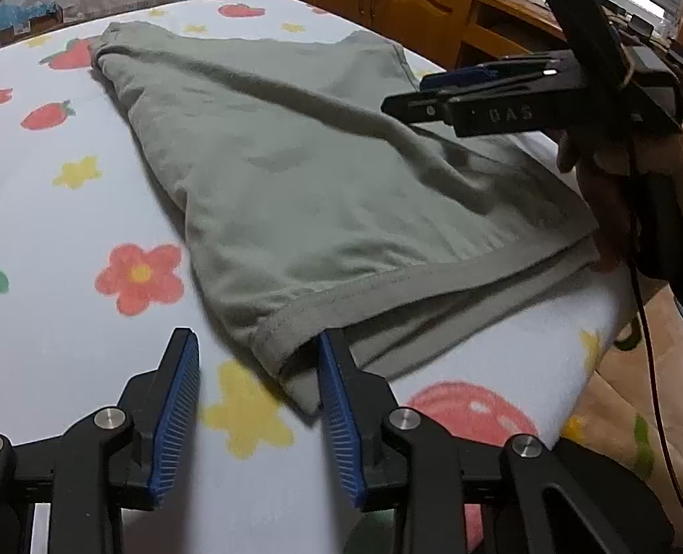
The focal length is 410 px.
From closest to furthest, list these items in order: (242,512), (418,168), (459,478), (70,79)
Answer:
1. (459,478)
2. (242,512)
3. (418,168)
4. (70,79)

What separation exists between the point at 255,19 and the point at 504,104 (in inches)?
11.42

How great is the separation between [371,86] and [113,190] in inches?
7.24

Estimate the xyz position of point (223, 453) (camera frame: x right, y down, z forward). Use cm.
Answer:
(-3.3, 5.3, 11.2)

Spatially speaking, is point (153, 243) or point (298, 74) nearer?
point (153, 243)

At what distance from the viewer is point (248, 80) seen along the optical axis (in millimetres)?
210

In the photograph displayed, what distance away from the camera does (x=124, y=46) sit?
0.733ft

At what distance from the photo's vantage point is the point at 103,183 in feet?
0.558

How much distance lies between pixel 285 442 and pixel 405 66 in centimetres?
28.6

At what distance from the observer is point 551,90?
6.31 inches

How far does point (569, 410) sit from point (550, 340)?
1.27 inches

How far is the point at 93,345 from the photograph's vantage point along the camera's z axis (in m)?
0.122

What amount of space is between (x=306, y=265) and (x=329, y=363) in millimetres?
45

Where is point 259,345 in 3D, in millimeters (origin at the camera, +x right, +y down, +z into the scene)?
(-25, 21, 125)

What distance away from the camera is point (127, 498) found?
6.3cm

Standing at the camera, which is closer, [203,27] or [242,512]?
[242,512]

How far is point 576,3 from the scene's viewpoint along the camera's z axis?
0.415 feet

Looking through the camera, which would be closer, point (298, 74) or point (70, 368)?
point (70, 368)

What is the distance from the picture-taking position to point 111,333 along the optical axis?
126 mm

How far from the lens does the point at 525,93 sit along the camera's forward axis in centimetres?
16.7

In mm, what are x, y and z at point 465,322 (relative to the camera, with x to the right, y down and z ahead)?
(49, 18, 158)

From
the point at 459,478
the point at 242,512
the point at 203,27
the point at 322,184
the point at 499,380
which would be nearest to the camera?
the point at 459,478

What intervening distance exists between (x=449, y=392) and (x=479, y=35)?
1.313 m
